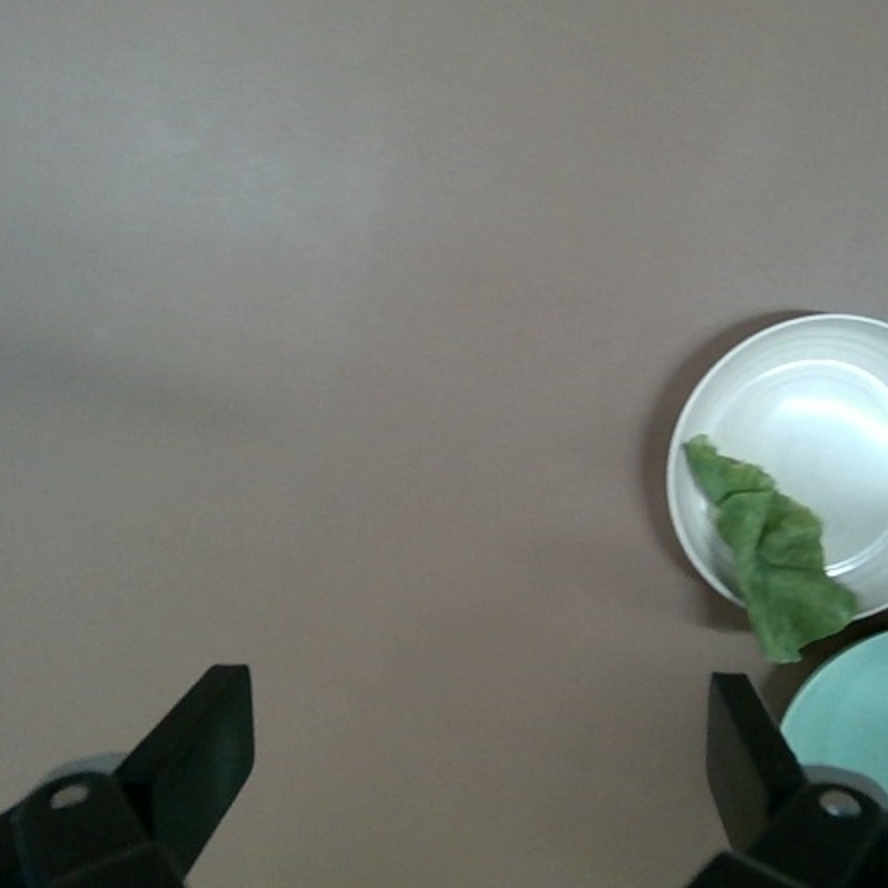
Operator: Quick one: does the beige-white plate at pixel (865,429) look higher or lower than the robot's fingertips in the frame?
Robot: higher
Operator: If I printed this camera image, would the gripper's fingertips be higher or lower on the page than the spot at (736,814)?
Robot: higher
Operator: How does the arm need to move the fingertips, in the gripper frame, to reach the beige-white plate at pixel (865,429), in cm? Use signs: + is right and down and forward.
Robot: [22.5, -2.5, 33.7]
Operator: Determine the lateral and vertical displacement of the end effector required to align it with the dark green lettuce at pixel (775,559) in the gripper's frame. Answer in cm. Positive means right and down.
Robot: [16.4, 5.6]
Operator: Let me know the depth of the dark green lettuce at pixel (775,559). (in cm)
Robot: 48.9
